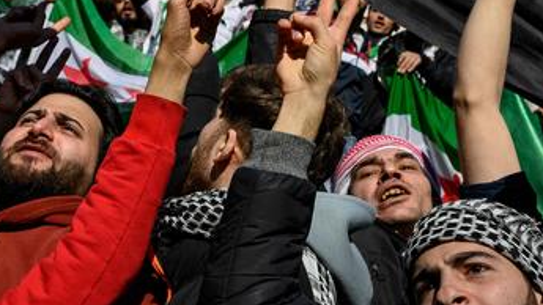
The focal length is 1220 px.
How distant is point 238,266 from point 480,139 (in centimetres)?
137

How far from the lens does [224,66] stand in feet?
23.8

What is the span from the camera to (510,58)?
16.5 ft

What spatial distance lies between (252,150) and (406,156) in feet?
6.85

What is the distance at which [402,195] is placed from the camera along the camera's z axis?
4696 mm

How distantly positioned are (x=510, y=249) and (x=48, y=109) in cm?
190

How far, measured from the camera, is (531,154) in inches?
256

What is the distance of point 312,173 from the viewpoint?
364 centimetres

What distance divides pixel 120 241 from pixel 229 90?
2.60 feet

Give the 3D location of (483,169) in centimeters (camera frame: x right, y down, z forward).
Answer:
(65, 5, 374)

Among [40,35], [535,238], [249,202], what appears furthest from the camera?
[40,35]

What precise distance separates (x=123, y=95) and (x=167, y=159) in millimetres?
3867

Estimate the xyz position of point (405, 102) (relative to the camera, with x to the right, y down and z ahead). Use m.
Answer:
(0.79, -0.29, 7.27)

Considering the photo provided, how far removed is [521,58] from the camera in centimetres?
504

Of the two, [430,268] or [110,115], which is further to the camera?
[110,115]

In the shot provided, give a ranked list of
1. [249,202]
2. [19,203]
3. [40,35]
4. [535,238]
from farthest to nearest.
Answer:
[40,35]
[19,203]
[535,238]
[249,202]

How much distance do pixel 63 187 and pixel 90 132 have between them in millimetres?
323

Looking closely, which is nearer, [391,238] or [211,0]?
[211,0]

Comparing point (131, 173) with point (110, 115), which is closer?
point (131, 173)

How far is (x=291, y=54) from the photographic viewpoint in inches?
125

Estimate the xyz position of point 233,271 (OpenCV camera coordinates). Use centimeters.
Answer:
(-8, 26, 268)

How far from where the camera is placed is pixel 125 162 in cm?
311

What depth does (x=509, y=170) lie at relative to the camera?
12.2ft
